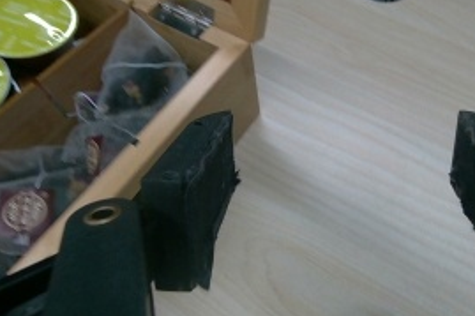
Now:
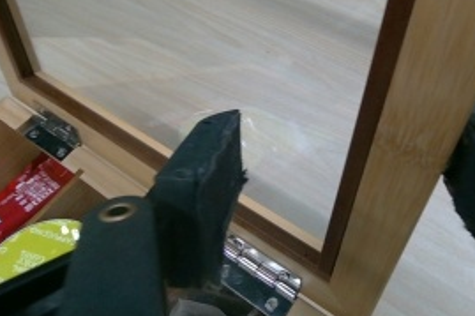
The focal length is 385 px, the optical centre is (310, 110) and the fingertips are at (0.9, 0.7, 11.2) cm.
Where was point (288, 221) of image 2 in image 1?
out of view
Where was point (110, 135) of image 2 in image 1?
out of view
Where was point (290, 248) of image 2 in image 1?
out of view
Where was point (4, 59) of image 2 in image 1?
out of view
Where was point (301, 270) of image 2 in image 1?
[213, 3]
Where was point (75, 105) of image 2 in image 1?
out of view
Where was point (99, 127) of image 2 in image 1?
out of view
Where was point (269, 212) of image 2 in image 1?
out of view
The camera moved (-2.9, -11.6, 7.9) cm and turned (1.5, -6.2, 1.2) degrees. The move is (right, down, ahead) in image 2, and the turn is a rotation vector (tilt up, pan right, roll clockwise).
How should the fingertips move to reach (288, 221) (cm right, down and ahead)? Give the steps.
Match in image 1: out of view, so can't triangulate
Depth by eye ≈ 15.3 cm
Right of the camera = (x - centre x) × depth / focal length = (288 - 310) × 15.3 / 385 = -0.9 cm
Down from the camera = (y - centre y) × depth / focal length = (221 - 110) × 15.3 / 385 = 4.4 cm
From the fingertips = (right, down, depth) - fingertips = (-0.9, 4.4, 15.3) - (0.9, 0.7, 11.2) = (-1.8, 3.7, 4.1) cm
Is that point where the fingertips would close? no
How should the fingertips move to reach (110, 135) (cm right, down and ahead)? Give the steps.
Match in image 1: out of view, so can't triangulate
Depth by eye ≈ 18.1 cm
Right of the camera = (x - centre x) × depth / focal length = (110 - 310) × 18.1 / 385 = -9.4 cm
Down from the camera = (y - centre y) × depth / focal length = (135 - 110) × 18.1 / 385 = 1.2 cm
From the fingertips = (right, down, depth) - fingertips = (-9.4, 1.2, 18.1) - (0.9, 0.7, 11.2) = (-10.3, 0.5, 6.9) cm
Is that point where the fingertips would close? no
